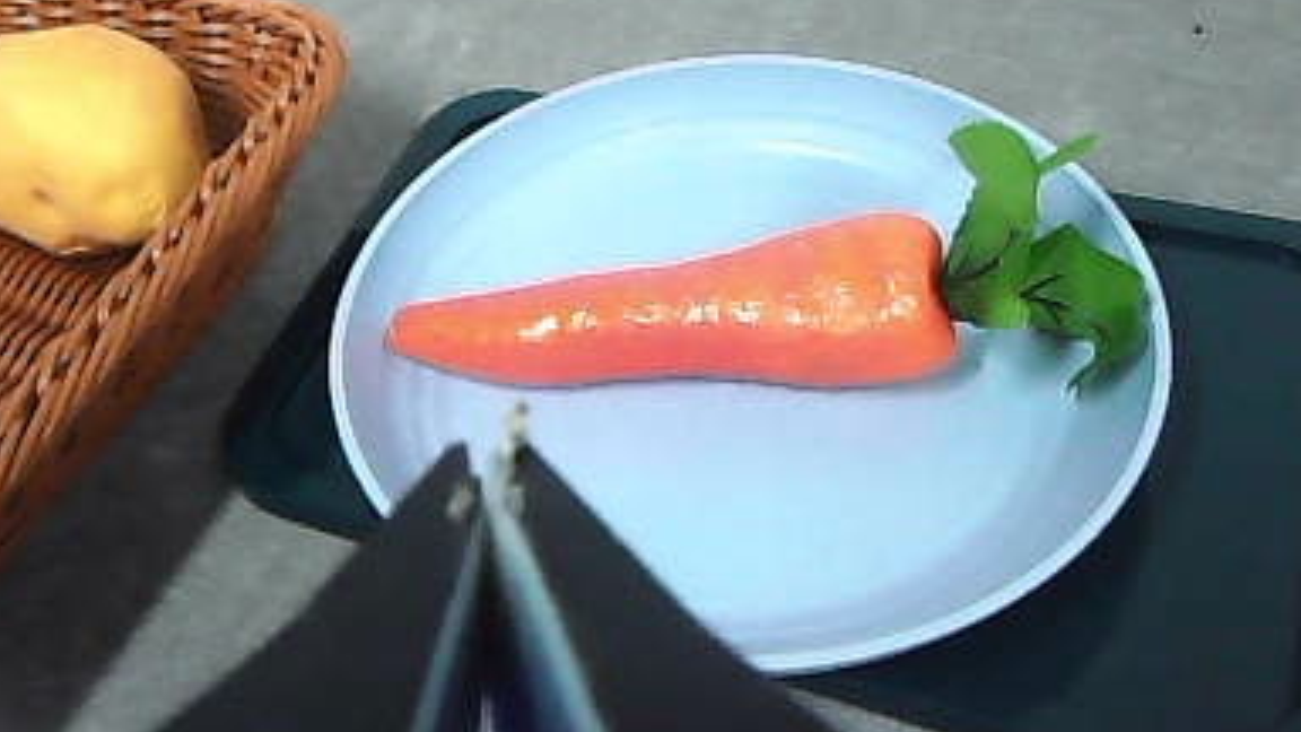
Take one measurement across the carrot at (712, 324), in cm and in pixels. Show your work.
True size ~ 12.5 cm
Opposite edges: (440, 368), (938, 289)
Apparent size = sqrt((938 - 440)**2 + (368 - 289)**2) = 504 px
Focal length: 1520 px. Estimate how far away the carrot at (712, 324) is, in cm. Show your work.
Distance = focal length * true size / apparent size = 1520 * 12.5 / 504 = 37.7 cm
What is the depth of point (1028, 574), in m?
0.311
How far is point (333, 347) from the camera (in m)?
0.384
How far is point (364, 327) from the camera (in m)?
0.395
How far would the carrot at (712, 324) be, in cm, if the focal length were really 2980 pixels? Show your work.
Distance = focal length * true size / apparent size = 2980 * 12.5 / 504 = 73.9 cm
